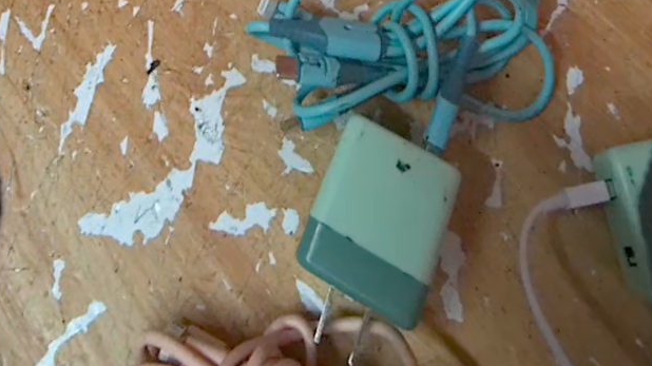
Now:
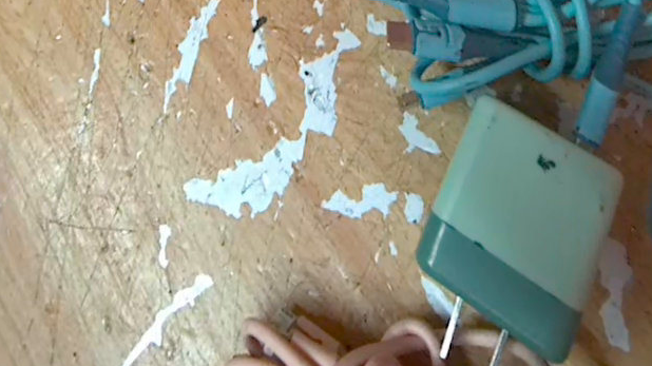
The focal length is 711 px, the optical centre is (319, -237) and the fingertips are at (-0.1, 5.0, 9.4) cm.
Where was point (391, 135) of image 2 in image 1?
[272, 159]
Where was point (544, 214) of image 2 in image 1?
[401, 208]
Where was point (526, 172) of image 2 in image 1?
[388, 174]
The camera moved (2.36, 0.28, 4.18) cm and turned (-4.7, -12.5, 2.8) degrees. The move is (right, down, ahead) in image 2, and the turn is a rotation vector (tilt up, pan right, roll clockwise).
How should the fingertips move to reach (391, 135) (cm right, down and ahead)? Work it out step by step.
Match in image 1: (272, 159)
Lens distortion: small
Without the rotation = (272, 159) rotated by (4.7, 12.5, -2.8) degrees = (444, 88)
Shift in x = 444 - 391 = 53 px
Pixels from centre = 444 - 319 = 125 px
Depth = (focal length * move right - pixels from centre * move ahead) / shift = (711 * 2.36 - 125 * 4.18) / 53 = (1677.96 - 522.5) / 53 = 1155.46 / 53 = 21.8 cm
Right of the camera ~ 2.2 cm
Down from the camera ~ 10.7 cm
From the fingertips = (right, down, depth) - fingertips = (2.2, 10.7, 21.8) - (-0.1, 5.0, 9.4) = (2.3, 5.7, 12.4) cm
If I closed now, would that point be between the fingertips? no
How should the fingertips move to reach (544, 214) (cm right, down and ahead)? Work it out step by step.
Match in image 1: (401, 208)
Lens distortion: small, but non-square pixels can throw off triangulation
Estimated depth ~ 18.1 cm
Right of the camera ~ 5.7 cm
Down from the camera ~ 10.8 cm
From the fingertips = (right, down, depth) - fingertips = (5.7, 10.8, 18.1) - (-0.1, 5.0, 9.4) = (5.8, 5.8, 8.7) cm
If I closed now, would that point be between the fingertips? no
